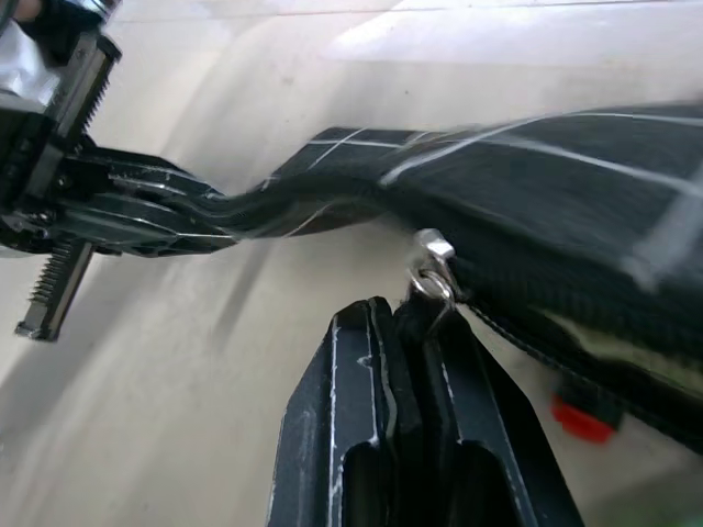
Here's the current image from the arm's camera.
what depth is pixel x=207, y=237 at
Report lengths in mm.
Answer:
157 millimetres
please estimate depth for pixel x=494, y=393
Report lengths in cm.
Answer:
6.4 centimetres
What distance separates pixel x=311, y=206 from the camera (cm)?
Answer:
10.4 centimetres
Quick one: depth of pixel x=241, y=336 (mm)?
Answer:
197 millimetres
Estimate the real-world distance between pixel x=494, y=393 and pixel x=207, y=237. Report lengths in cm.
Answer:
12.1 centimetres
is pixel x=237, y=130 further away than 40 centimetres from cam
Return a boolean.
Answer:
false
